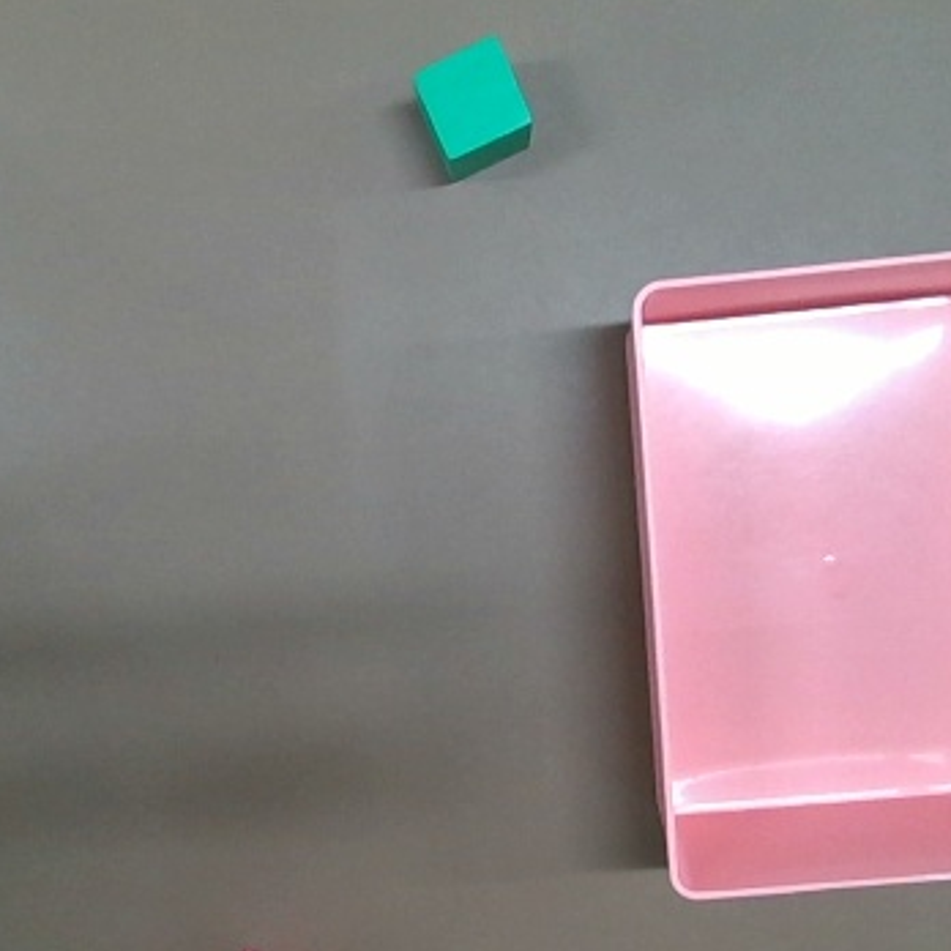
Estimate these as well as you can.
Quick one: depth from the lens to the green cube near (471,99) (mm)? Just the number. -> 554
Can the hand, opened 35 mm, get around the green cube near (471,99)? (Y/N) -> N
